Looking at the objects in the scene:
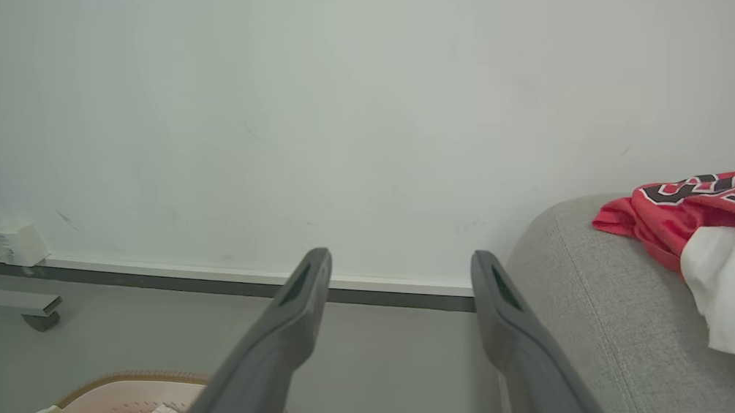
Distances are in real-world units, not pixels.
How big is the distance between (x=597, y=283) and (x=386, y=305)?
49.8 cm

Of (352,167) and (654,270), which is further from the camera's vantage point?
(352,167)

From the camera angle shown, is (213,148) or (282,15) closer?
(282,15)

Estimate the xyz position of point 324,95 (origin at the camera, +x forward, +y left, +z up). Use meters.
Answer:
(0.553, 0.064, 0.165)

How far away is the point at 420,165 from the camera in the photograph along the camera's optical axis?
1.878ft

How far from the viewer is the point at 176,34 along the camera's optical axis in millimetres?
558

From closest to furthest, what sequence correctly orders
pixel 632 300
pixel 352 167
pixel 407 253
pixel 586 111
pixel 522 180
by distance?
pixel 632 300 < pixel 586 111 < pixel 522 180 < pixel 352 167 < pixel 407 253

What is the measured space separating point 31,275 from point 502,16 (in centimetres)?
114.5

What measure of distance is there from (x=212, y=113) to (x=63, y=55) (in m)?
0.25

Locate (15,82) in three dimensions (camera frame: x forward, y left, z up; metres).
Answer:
(0.656, 0.603, 0.212)

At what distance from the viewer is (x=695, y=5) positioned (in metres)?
0.40

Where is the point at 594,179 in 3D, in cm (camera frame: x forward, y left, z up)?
(52.0, -34.9, 4.4)

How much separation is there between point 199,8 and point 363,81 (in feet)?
0.80

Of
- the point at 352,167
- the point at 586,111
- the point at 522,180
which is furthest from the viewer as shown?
the point at 352,167

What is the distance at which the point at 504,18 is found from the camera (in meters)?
0.45

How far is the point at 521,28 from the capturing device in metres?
0.46

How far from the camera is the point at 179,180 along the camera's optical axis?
0.69m

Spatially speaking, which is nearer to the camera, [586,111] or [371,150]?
[586,111]

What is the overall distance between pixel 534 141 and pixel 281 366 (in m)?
0.53

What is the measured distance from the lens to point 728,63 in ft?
1.35

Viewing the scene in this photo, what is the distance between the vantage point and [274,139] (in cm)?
60.6

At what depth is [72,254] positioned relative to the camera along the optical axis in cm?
84.9

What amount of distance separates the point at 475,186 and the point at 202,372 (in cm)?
57.1
